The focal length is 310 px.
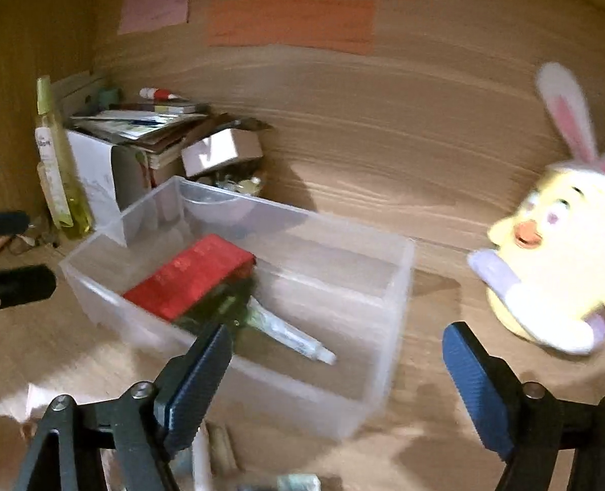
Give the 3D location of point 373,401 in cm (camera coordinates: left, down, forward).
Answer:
(-3.5, 8.0, 14.3)

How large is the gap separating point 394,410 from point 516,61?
1.141 ft

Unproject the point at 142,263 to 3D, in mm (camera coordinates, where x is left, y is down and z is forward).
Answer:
(165, 18, 291)

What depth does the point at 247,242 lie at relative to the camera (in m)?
0.328

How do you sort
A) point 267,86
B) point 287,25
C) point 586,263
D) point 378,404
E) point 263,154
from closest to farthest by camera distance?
point 378,404 → point 586,263 → point 287,25 → point 267,86 → point 263,154

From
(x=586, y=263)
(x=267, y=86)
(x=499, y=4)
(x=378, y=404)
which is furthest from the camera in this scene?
(x=267, y=86)

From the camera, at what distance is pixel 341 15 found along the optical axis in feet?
0.861

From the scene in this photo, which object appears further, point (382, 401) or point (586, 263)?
point (586, 263)

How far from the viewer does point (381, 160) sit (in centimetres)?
34.3

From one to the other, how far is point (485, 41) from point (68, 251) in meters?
0.545

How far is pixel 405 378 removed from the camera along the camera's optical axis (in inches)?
9.02

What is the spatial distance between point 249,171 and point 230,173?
24 millimetres

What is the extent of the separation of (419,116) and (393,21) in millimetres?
109

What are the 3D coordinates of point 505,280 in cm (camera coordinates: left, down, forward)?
(-16.4, 2.9, 21.5)

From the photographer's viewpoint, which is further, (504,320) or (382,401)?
(504,320)

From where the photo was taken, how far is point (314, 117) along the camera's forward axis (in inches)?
13.46

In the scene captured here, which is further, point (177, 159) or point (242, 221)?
point (177, 159)

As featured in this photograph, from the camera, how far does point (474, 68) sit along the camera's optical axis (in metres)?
0.246

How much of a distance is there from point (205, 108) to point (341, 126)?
185 mm

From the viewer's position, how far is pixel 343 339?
0.261 meters

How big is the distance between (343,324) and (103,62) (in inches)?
21.37

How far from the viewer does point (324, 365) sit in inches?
9.43

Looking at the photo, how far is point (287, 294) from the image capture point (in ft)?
0.983
